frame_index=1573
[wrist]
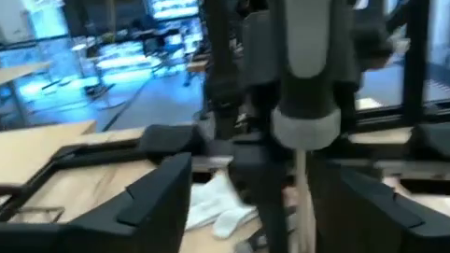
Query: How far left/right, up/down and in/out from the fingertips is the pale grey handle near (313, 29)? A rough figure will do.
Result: 24 mm right / 47 mm up / 24 mm forward
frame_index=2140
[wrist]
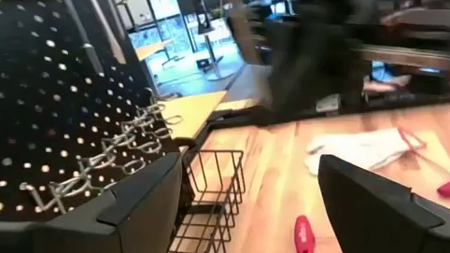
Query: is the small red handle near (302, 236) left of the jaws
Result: No
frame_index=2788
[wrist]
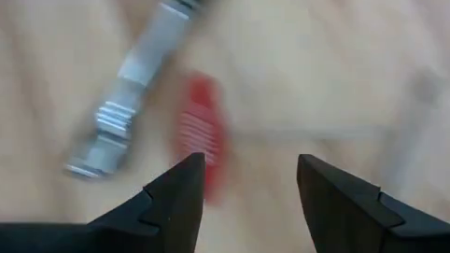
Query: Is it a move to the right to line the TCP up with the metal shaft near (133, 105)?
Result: No
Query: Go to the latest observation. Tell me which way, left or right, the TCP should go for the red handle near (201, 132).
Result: Left
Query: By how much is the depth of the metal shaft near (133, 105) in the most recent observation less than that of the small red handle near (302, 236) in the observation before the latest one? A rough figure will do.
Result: 225 mm
